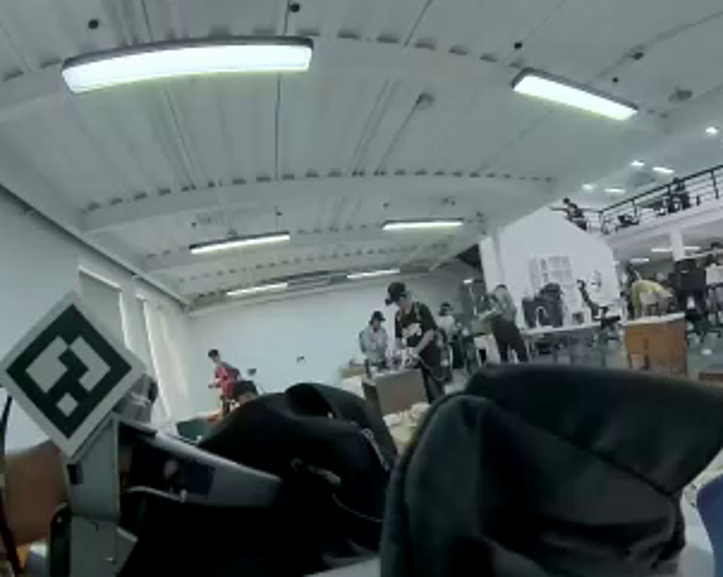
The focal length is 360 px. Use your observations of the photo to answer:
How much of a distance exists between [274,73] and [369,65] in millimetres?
605

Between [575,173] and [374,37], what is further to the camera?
[575,173]

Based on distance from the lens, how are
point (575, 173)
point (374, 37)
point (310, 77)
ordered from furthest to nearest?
point (575, 173) → point (310, 77) → point (374, 37)

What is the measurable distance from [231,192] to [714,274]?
620.8 cm

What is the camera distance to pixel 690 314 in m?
3.278

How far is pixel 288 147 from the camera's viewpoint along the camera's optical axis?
3.235 m

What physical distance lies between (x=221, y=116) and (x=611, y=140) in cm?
370.7

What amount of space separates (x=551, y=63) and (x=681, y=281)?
3215 mm

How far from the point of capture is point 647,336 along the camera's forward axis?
295.8 centimetres

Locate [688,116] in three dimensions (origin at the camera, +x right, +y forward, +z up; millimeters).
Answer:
(2904, 2487, 1888)

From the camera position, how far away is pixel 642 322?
3004 millimetres

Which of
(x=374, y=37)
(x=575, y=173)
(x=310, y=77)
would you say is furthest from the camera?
(x=575, y=173)

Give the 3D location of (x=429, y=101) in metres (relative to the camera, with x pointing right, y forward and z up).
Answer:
(0.454, 2.791, 1.486)

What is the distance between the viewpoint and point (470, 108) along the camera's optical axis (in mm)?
2889

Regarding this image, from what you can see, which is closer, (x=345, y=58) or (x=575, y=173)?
(x=345, y=58)

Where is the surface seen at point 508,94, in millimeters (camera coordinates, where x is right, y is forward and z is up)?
(1061, 2674, 1613)

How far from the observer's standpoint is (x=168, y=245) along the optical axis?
4763 mm

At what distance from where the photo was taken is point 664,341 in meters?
2.769

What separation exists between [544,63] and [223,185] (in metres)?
2.959

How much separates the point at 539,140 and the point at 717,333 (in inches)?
142.37

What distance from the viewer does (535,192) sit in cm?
443.2

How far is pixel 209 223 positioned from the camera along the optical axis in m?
4.501

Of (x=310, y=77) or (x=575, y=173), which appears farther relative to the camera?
(x=575, y=173)
